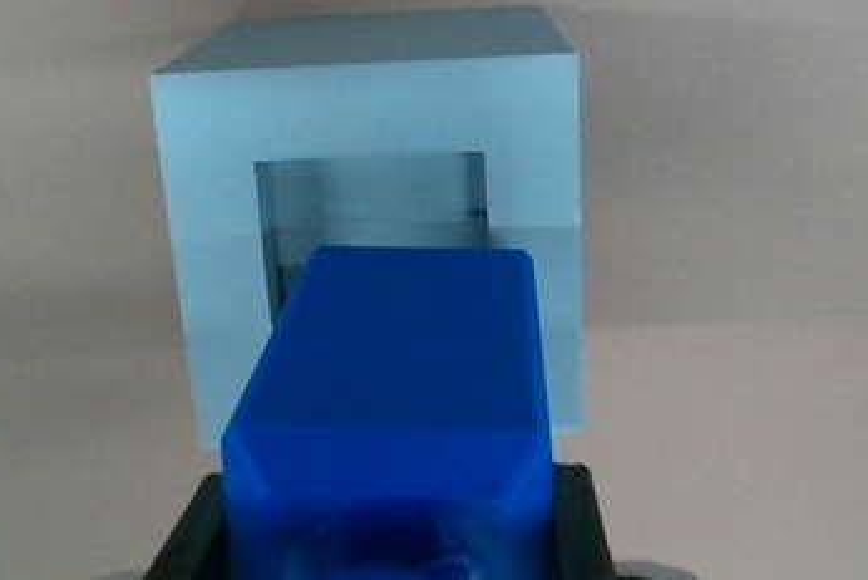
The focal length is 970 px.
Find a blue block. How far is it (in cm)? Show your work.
Pixel: (387, 445)
Endpoints: (227, 493), (550, 493)
Size in pixels = 550 − 227 = 323 px
Real size ≈ 4.4 cm
Depth = focal length × real size / size in pixels = 970 × 4.4 / 323 = 13.2 cm
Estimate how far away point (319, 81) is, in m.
0.199
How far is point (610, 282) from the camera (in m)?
0.297
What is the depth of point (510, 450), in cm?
13.3
